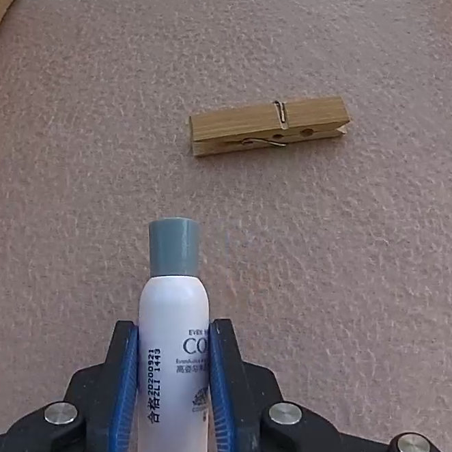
camera range to the white bottle:
11 cm
the wooden clip depth estimate:
14 cm
dist the wooden clip seen at (274, 124) to the white bottle seen at (171, 401):
10 cm
